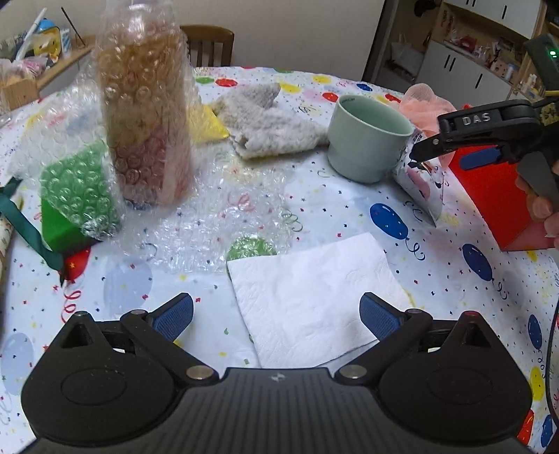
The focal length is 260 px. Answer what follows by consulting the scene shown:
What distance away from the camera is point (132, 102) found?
0.133 meters

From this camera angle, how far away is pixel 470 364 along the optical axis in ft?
0.160

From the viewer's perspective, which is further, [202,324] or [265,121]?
[265,121]

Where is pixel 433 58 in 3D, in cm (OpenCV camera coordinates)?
(141.0, -157.2, 165.4)

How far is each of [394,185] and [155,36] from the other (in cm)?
27.0

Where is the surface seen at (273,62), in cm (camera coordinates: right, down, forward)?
(-1.6, -77.4, 101.0)

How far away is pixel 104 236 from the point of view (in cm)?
15.2

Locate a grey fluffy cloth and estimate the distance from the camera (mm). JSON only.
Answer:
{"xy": [269, 122], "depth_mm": 265}

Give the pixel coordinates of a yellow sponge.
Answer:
(206, 126)

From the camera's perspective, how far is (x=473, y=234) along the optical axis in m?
0.250

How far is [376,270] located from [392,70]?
295.0 centimetres

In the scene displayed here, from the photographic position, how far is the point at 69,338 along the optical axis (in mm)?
63

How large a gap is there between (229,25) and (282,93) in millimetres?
786

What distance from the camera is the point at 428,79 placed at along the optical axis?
1.803 m

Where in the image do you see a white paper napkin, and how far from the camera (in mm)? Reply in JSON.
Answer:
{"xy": [314, 297], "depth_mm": 174}

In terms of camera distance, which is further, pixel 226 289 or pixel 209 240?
pixel 209 240

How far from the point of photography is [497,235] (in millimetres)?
250

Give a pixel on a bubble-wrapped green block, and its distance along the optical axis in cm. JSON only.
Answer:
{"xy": [77, 199], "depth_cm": 13.6}

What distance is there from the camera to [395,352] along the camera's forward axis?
65mm

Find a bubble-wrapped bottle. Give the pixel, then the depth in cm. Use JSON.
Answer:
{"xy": [147, 105], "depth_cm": 14.0}

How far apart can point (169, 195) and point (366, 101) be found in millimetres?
230

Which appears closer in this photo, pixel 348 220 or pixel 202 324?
pixel 202 324
